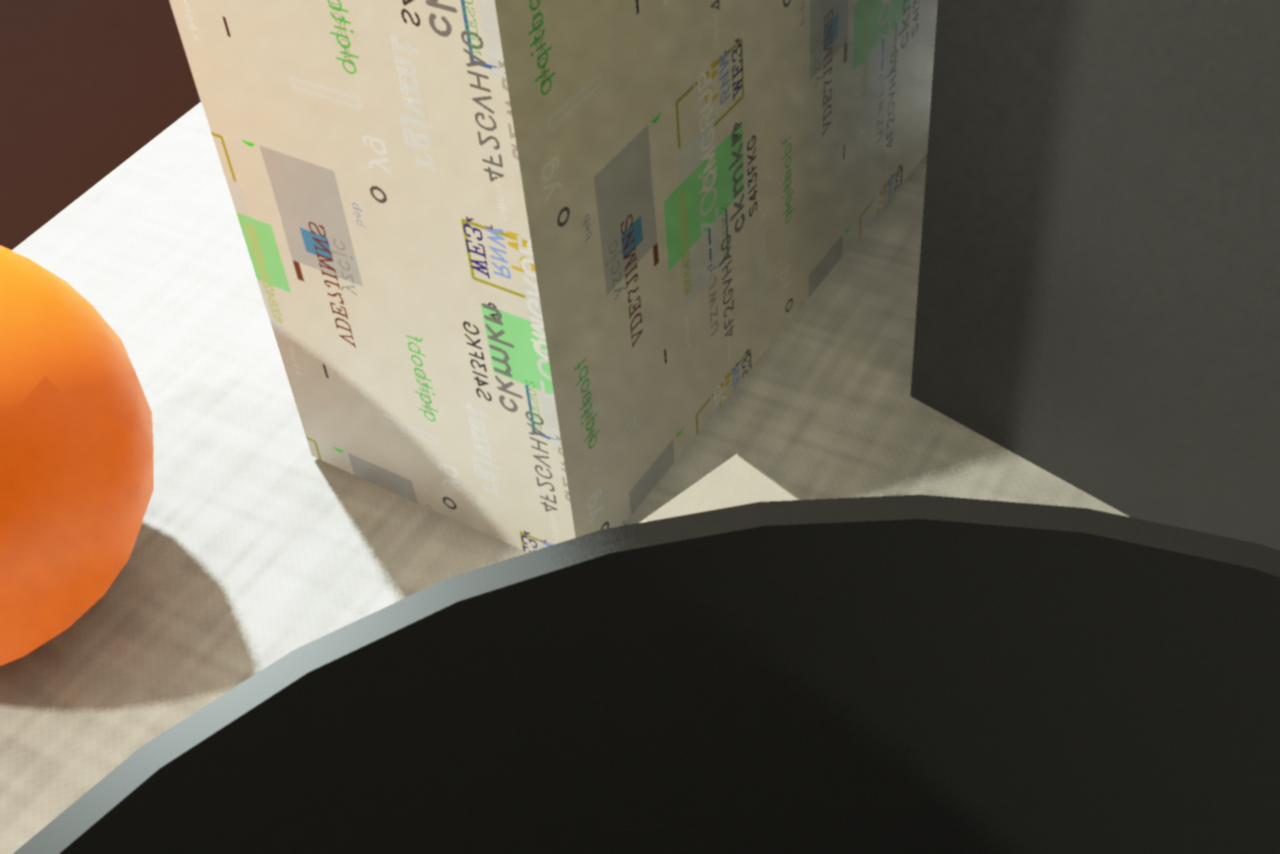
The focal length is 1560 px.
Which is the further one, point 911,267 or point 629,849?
point 911,267

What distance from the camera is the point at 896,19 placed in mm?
300

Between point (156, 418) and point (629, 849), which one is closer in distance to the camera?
point (629, 849)

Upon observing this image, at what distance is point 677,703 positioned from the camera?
0.519ft

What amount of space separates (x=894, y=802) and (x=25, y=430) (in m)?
0.133

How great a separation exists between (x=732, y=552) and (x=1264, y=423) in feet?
0.402

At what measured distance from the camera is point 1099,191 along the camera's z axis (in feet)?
0.757

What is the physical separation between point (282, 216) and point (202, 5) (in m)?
0.036

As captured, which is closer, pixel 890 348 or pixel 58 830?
pixel 58 830

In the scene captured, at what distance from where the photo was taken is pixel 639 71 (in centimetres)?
22.3

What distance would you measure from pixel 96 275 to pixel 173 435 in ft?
0.188

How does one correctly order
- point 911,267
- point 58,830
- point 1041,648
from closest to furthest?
1. point 58,830
2. point 1041,648
3. point 911,267

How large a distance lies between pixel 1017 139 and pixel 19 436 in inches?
6.02

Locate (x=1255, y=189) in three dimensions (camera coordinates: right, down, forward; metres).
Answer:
(0.083, -0.032, 0.211)

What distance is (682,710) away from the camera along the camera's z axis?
0.522ft

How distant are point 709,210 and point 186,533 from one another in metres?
0.109

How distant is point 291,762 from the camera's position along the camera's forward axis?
0.139 metres

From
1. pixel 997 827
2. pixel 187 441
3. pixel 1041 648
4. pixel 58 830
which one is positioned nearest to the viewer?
pixel 58 830

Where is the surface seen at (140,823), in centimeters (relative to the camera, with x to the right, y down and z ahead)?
(-4.1, 3.3, 12.9)

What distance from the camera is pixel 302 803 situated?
0.143 m

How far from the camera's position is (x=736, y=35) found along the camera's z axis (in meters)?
0.245

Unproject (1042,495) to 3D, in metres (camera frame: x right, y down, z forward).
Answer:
(0.069, 0.012, 0.270)

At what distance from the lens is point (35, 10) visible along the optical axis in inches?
54.83
